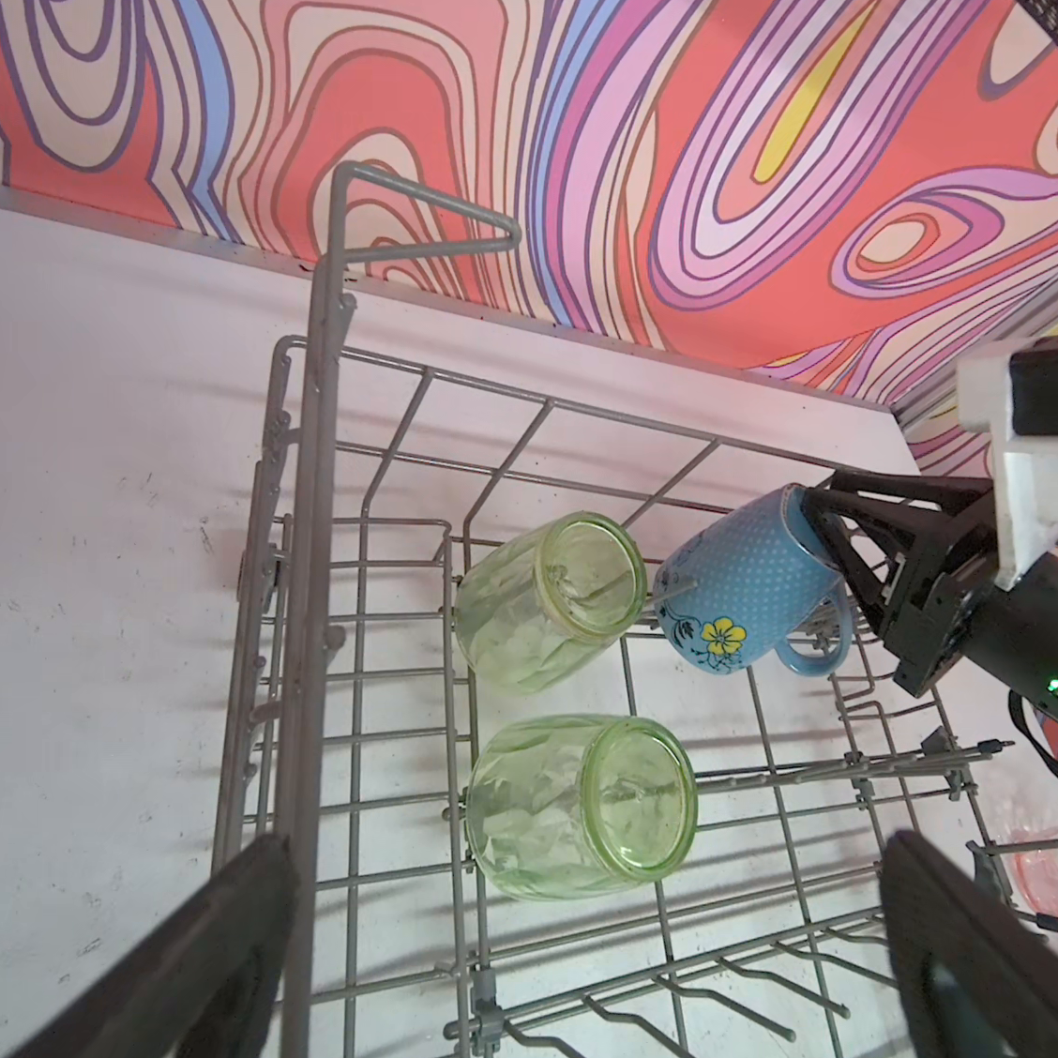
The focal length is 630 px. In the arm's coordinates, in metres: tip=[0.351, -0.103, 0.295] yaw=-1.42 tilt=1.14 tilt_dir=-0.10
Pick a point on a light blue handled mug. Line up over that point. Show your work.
Light blue handled mug: pixel (748, 577)
Spot straight below the gripper: (292, 951)
Error right in the image: about 0.178 m
Error up in the image: about 0.161 m
Image right, in the arm's axes = (cos(yaw), sin(yaw)) = (cos(-1.42), sin(-1.42)) = (0.150, -0.989)
Image up, in the arm's axes = (-sin(yaw), cos(yaw)) = (0.989, 0.150)
Move = error right * image right + error up * image up = 0.178 * (0.150, -0.989) + 0.161 * (0.989, 0.150) = (0.186, -0.152) m
New position = tip + move = (0.351, -0.103) + (0.186, -0.152) = (0.537, -0.255) m
Distance to move = sqrt(0.186^2 + (-0.152)^2) = 0.240 m
Already lined up (within 0.02 m)? 0.240 >= 0.02, so no
